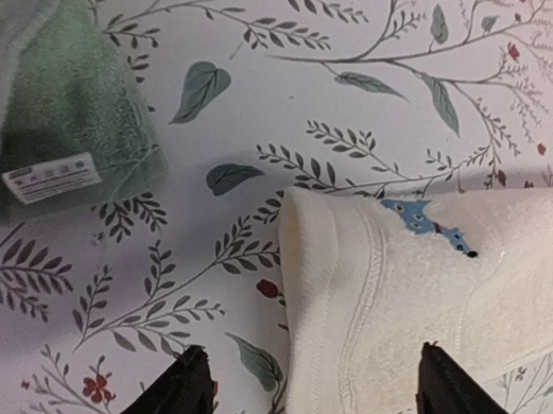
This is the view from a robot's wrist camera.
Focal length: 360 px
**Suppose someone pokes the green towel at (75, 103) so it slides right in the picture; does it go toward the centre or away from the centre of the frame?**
toward the centre

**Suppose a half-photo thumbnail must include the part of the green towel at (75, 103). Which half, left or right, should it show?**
left

